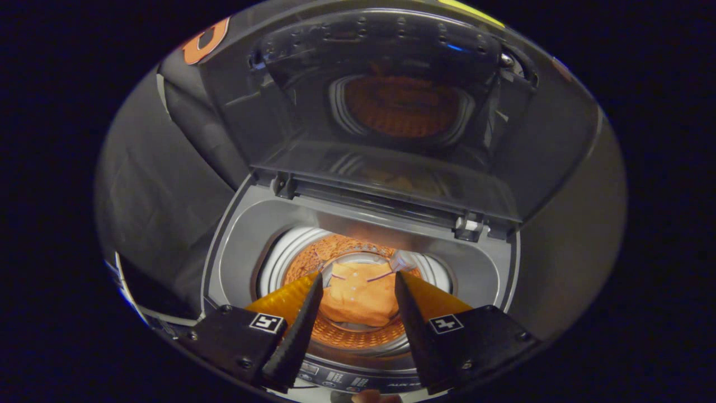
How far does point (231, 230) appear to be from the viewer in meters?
0.208

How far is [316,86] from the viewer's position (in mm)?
102

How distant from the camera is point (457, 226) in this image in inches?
7.03

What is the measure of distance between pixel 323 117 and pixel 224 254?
0.792 ft

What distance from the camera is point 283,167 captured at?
203 millimetres

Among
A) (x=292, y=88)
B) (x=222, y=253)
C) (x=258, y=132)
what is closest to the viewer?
(x=292, y=88)

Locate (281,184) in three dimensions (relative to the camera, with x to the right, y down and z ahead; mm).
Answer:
(-117, -30, 236)

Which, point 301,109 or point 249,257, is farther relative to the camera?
point 249,257

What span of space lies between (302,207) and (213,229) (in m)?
1.002

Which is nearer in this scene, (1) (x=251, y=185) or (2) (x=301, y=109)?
(2) (x=301, y=109)

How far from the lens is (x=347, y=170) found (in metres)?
0.183

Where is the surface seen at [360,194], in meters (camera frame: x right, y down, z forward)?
(-0.003, -0.013, 0.223)

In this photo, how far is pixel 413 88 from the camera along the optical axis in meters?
0.091

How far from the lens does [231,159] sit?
2.152 feet

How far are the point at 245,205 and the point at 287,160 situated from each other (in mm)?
114

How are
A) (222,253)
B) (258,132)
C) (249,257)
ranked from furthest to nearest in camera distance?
(249,257)
(222,253)
(258,132)

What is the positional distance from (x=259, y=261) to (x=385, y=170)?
25.2 centimetres

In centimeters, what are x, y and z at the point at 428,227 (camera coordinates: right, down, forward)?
(7.4, 3.1, 19.4)

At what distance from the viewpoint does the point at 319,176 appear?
0.202 metres

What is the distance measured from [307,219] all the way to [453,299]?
223 mm

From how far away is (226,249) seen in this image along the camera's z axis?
0.195 m

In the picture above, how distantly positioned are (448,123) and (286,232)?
285 mm
